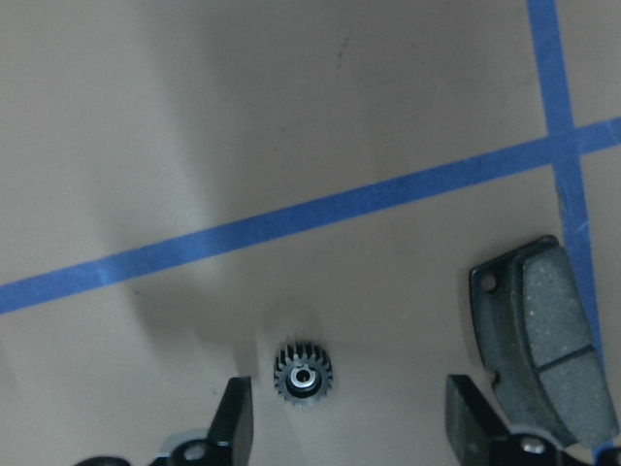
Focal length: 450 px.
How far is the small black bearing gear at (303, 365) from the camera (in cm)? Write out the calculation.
Physical size ≈ 2.2 cm
Endpoints: (303, 343), (303, 405)
Size in the image = 405 − 343 = 62 px
Depth = focal length × physical size / size in the image = 450 × 2.2 / 62 = 16.0 cm
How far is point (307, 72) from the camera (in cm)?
15.0
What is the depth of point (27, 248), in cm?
15.5
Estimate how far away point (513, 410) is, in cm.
17.8
